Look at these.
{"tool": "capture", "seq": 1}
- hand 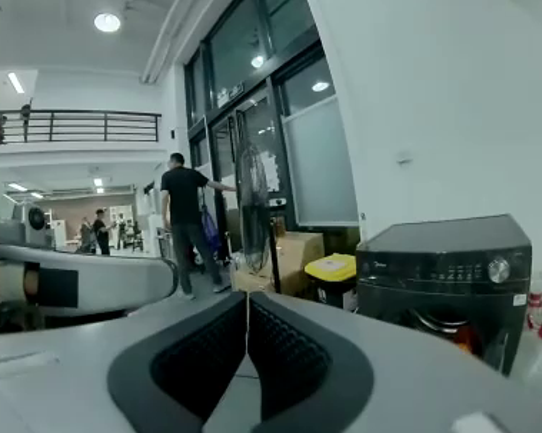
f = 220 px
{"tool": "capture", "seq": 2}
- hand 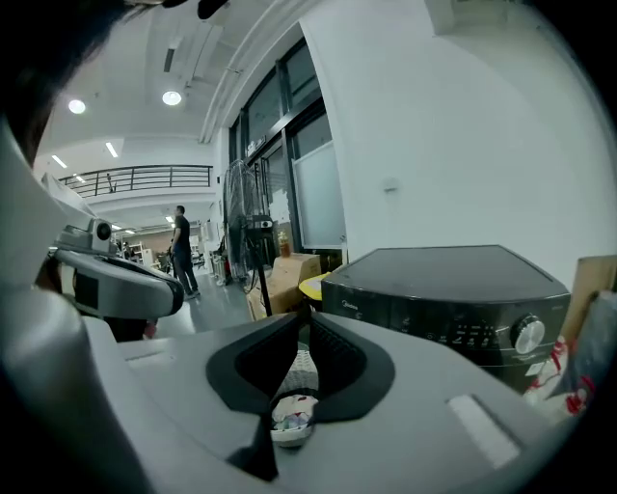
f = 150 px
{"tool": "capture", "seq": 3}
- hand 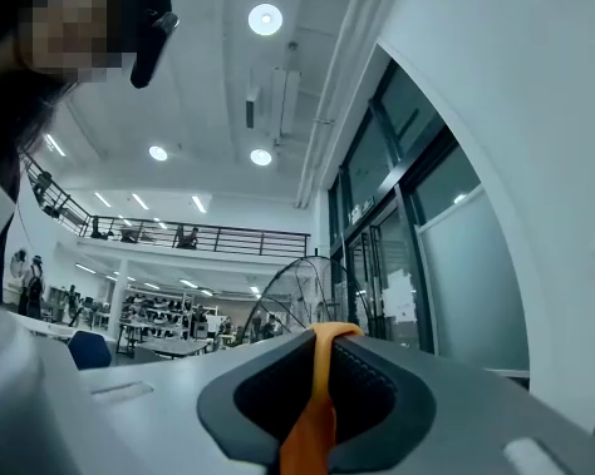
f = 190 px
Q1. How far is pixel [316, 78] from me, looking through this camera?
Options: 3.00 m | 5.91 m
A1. 3.00 m

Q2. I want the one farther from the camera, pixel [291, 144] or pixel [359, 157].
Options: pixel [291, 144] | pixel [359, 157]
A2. pixel [291, 144]

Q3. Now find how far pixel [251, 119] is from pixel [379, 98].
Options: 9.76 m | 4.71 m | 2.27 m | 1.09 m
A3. 2.27 m

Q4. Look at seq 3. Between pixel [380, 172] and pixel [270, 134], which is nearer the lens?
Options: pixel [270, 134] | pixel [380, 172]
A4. pixel [380, 172]

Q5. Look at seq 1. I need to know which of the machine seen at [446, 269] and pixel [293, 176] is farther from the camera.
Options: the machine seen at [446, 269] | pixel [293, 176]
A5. pixel [293, 176]

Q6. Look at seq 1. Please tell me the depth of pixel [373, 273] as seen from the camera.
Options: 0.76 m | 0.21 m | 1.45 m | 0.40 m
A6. 0.76 m

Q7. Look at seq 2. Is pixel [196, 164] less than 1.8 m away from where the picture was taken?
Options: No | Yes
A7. No

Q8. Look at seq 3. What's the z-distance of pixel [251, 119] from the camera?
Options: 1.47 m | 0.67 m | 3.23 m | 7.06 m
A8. 3.23 m

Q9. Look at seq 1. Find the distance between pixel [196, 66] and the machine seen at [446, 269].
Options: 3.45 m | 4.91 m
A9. 4.91 m

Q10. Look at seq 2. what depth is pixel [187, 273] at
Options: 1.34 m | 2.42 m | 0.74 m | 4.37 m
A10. 2.42 m

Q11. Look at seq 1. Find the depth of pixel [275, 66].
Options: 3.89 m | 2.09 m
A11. 2.09 m

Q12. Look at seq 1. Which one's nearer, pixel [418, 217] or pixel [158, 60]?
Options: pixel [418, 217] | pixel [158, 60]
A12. pixel [418, 217]

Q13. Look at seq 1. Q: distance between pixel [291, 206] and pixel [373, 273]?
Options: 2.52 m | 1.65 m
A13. 1.65 m

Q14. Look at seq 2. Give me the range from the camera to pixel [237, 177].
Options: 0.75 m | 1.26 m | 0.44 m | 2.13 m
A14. 0.75 m

